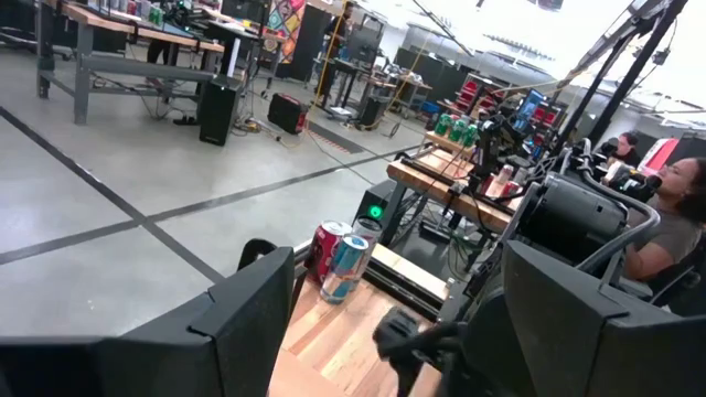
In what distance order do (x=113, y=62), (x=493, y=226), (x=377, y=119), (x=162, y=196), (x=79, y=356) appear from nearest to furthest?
(x=79, y=356) < (x=493, y=226) < (x=162, y=196) < (x=113, y=62) < (x=377, y=119)

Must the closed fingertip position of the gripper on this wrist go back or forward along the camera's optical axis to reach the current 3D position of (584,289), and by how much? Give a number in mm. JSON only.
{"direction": "back", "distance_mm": 36}

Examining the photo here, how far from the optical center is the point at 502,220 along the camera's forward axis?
1.706 m

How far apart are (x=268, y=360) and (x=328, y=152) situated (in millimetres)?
4726

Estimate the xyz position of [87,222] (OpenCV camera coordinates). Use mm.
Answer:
(-1508, 117, 1993)

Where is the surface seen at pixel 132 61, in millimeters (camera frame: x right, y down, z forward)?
(-1988, -1255, 3161)

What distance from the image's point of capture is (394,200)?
78.89 inches

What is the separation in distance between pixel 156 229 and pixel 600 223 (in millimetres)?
2350

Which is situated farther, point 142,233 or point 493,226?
point 142,233

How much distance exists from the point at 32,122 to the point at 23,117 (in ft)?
0.323

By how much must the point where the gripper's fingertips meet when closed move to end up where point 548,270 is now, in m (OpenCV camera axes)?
(0.035, -0.003, -0.026)

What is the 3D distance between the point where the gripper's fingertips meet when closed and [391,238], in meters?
2.274

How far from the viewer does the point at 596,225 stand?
26.9 cm

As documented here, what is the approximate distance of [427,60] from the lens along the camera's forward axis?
5.618 meters

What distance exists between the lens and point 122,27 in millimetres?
2788

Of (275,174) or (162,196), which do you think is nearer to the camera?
(162,196)

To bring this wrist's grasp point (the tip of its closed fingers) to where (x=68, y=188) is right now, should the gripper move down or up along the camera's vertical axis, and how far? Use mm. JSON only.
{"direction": "up", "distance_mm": 103}

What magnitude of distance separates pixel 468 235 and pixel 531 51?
341.7 cm

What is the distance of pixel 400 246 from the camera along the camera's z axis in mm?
2695

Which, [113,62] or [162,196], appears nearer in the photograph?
[162,196]

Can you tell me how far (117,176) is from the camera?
2516mm

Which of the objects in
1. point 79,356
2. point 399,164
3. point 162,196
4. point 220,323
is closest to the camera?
point 79,356

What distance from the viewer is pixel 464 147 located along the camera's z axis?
7.115 feet

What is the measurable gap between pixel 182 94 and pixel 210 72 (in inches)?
18.01

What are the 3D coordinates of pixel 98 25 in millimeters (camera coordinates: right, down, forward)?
(-1941, -1329, 2671)

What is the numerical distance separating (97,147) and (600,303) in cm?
343.2

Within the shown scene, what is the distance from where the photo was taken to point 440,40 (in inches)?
214.33
